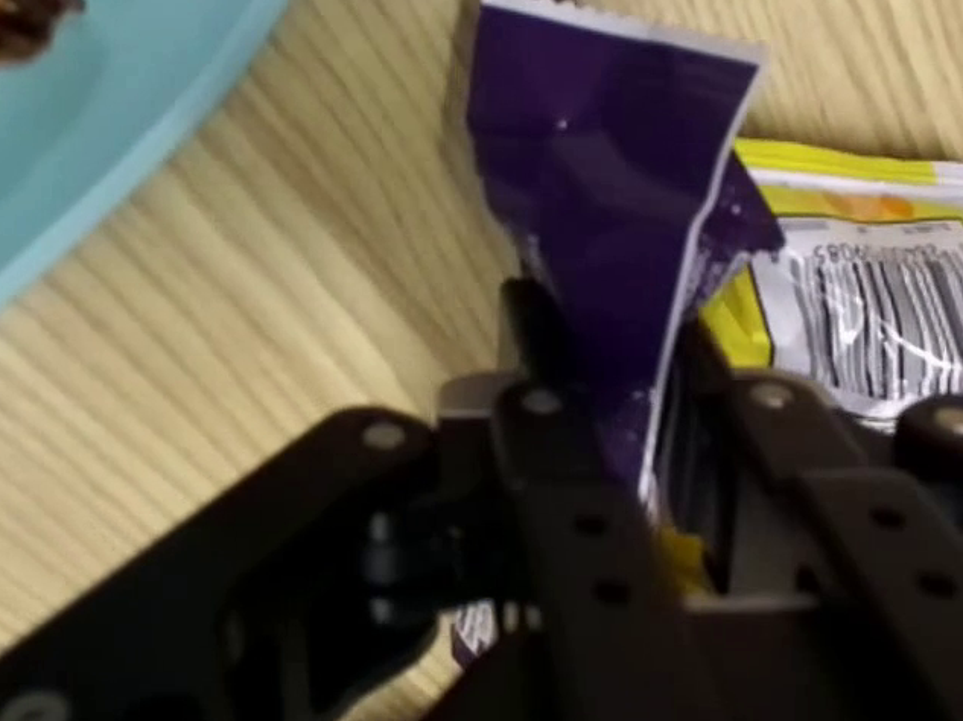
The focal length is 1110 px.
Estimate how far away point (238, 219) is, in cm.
17.2
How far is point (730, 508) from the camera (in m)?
0.124
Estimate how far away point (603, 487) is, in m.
0.101
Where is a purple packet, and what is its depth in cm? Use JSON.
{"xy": [629, 160], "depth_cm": 13.9}
